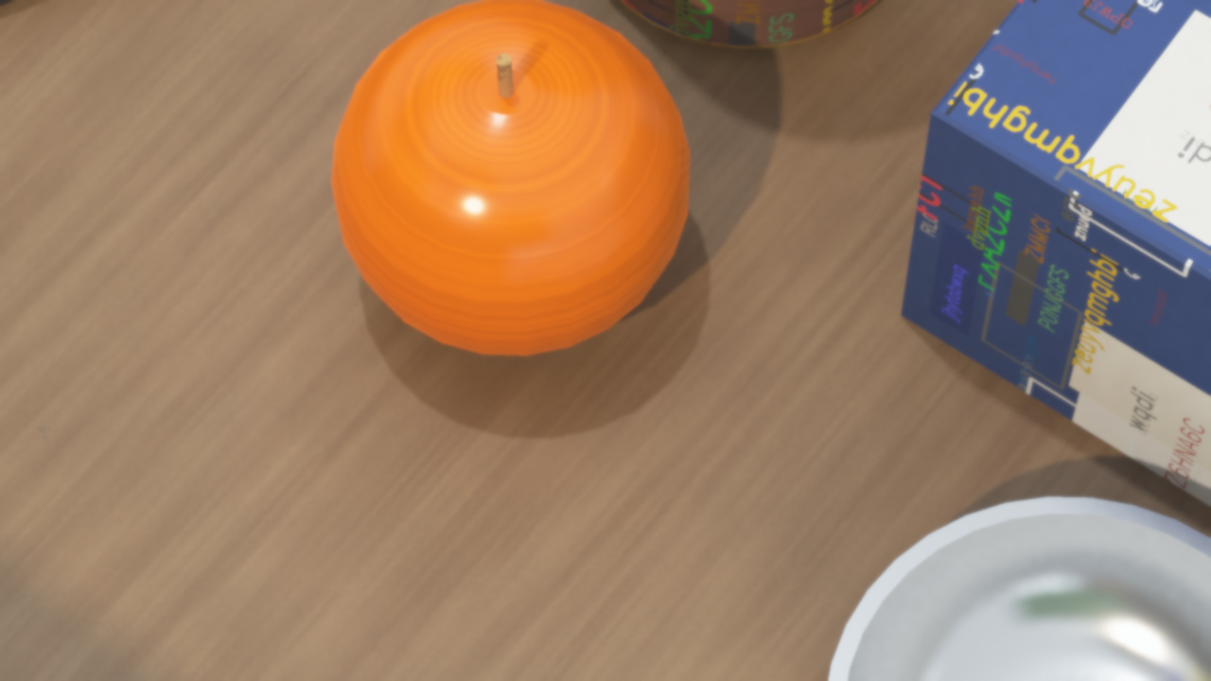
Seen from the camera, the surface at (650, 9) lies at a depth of 632 millimeters.
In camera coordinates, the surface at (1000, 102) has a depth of 548 millimeters.
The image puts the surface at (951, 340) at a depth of 607 millimeters.
